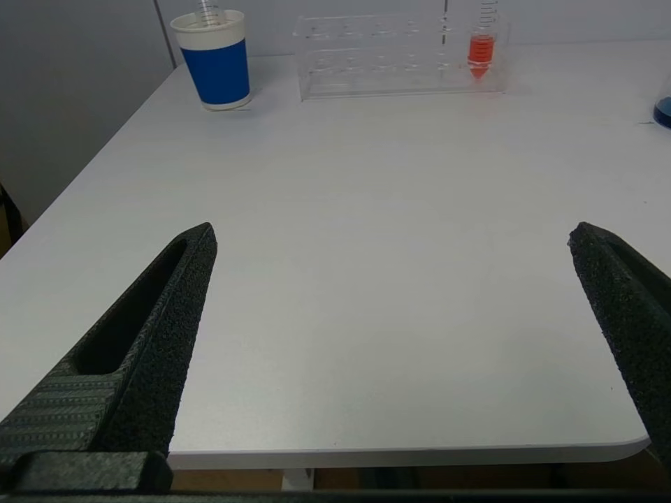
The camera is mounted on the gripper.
Question: Which is farther out, the surface at 68,265 or the surface at 565,293?
Answer: surface at 68,265

Question: Give me the range from the camera to the surface at 666,429. Answer in inches. Round it.
Answer: 3

Question: Is it the case that the surface at 495,297 lies farther from the camera than the surface at 373,423?
Answer: Yes

